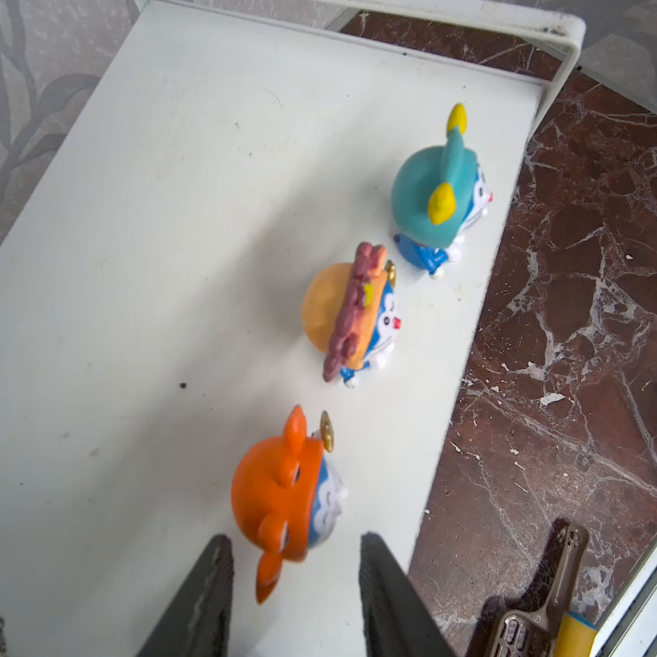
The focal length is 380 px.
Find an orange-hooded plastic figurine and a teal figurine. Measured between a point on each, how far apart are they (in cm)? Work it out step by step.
Orange-hooded plastic figurine: at (289, 491), depth ≈ 8.7 cm
Teal figurine: at (441, 199), depth ≈ 10.0 cm
Gap in the image plane ≈ 7.7 cm
Depth gap = 10.0 − 8.7 = 1.3 cm
Total distance = √(gap in the image plane² + depth gap²) = √(7.7² + 1.3²) = 7.8 cm
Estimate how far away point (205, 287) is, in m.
0.153
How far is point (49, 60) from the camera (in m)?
0.399
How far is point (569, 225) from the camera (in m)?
0.499
